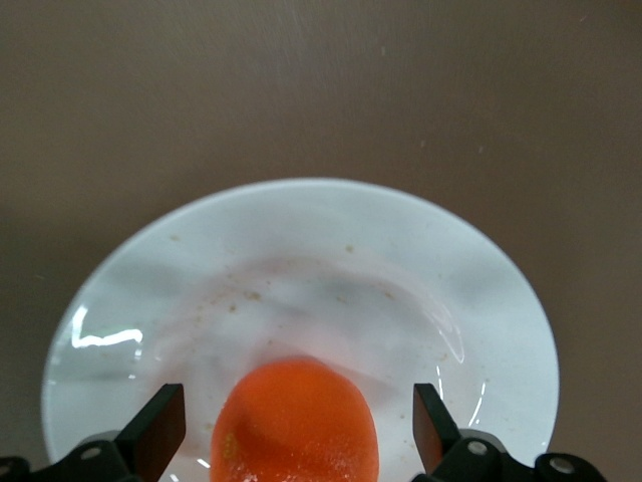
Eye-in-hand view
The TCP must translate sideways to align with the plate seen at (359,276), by 0.026 m to the right.
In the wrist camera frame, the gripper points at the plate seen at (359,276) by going up.
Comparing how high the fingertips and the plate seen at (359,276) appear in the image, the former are lower.
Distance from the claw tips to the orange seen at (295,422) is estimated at 0.019 m.
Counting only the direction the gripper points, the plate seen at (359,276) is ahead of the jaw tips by 0.013 m.
